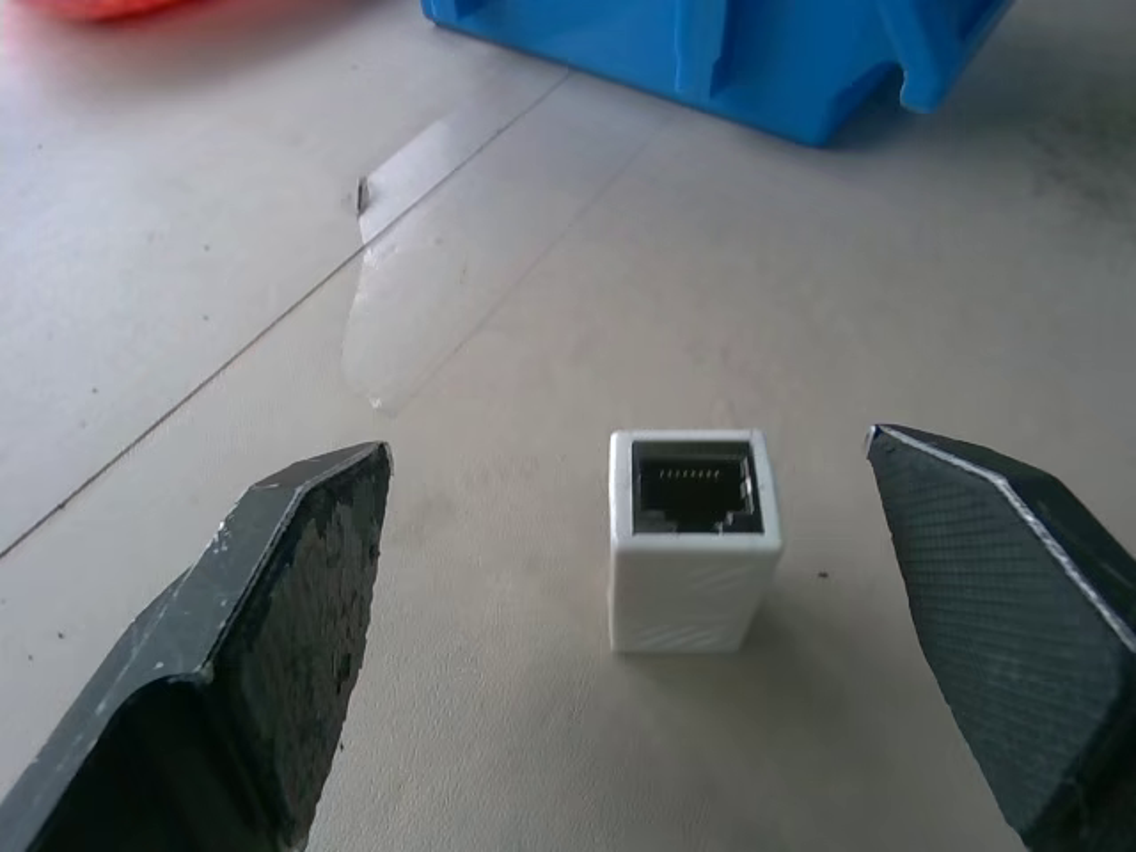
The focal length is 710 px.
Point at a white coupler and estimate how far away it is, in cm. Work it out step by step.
Pixel: (693, 538)
Endpoints: (611, 542), (781, 542)
Span in the image = 781 - 611 = 170 px
Real span ~ 2.0 cm
Distance = focal length * real span / span in the image = 710 * 2.0 / 170 = 8.4 cm
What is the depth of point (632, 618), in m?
0.098
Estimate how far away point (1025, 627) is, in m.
0.067
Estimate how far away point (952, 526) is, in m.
0.079
